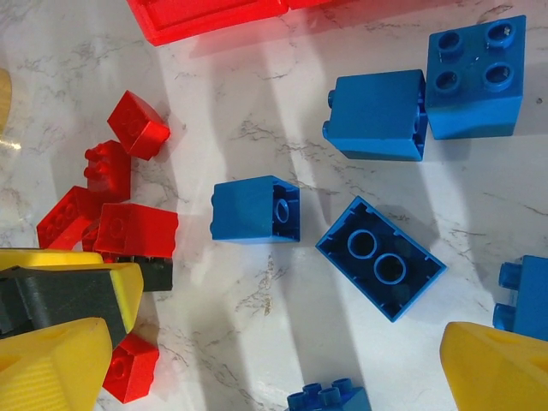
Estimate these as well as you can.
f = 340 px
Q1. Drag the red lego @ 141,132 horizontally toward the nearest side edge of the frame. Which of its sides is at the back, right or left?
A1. right

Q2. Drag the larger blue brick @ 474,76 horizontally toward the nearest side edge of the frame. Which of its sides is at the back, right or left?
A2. left

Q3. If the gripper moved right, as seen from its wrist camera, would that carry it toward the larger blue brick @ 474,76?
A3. yes

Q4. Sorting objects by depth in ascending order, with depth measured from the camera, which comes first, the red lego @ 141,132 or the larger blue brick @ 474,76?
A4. the larger blue brick

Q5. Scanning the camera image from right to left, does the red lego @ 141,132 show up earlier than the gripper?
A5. no

